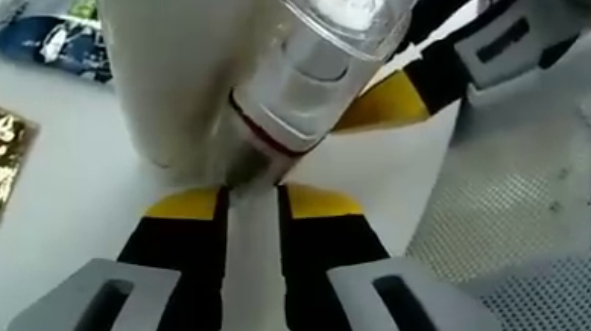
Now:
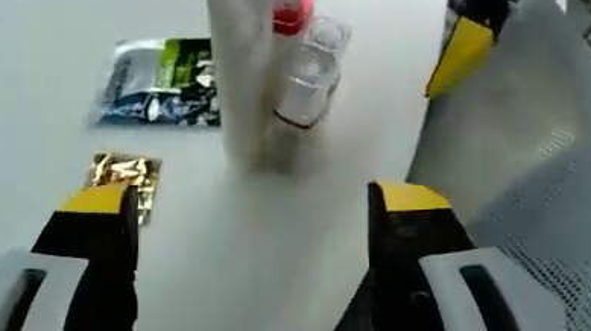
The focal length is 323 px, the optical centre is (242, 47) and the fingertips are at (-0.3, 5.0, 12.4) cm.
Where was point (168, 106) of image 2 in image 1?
[76, 46]
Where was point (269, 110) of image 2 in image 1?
[223, 92]
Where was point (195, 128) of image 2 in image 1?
[100, 87]
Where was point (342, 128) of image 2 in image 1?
[335, 158]
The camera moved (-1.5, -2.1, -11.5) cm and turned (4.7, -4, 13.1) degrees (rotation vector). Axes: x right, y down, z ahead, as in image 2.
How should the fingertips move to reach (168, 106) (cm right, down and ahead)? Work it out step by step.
Same point in image 1: (76, 46)
Lens distortion: too large to triangulate
Estimated depth ≈ 29.9 cm
Right of the camera ≈ -7.0 cm
Down from the camera ≈ 5.7 cm
From the fingertips = (right, down, depth) − fingertips = (-7.0, 5.7, 29.9) − (-0.3, 5.0, 12.4) = (-6.7, 0.7, 17.5) cm
If I closed now, would that point be between the fingertips? no
